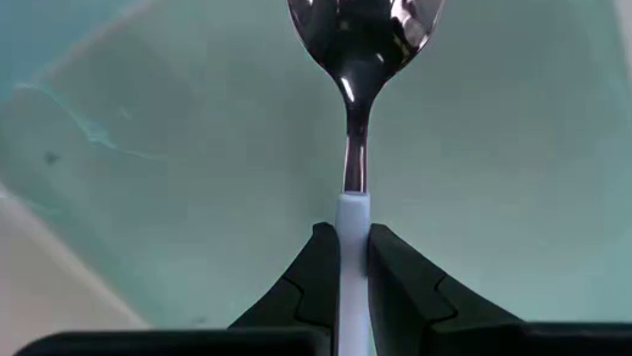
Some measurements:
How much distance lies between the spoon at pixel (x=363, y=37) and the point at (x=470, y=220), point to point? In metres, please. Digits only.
0.063

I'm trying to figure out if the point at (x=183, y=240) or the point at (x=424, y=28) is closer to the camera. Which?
point at (x=424, y=28)

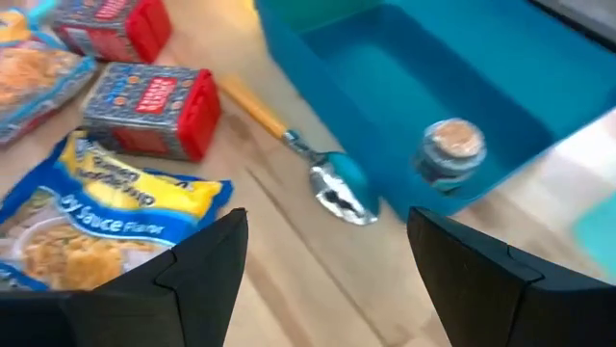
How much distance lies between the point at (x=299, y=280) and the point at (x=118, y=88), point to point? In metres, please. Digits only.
0.195

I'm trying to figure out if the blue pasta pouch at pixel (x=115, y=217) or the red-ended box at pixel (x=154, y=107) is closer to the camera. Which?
blue pasta pouch

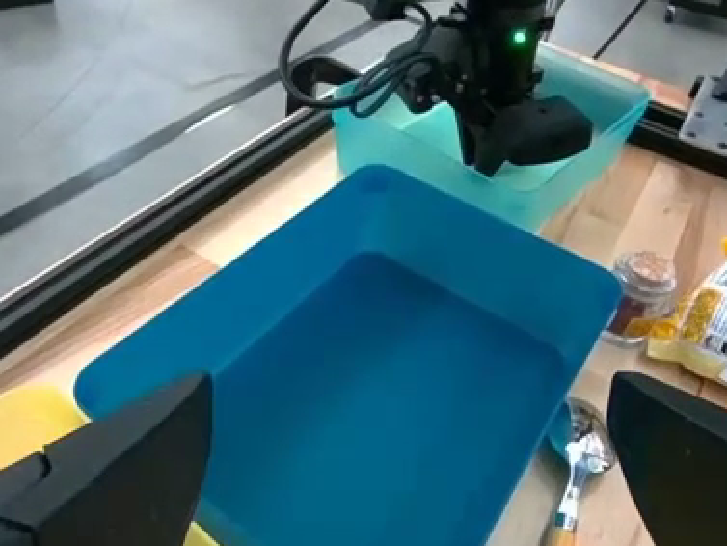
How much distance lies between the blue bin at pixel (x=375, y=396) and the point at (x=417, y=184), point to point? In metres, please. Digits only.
0.145

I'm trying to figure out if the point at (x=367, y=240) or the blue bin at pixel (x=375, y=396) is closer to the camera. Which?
blue bin at pixel (x=375, y=396)

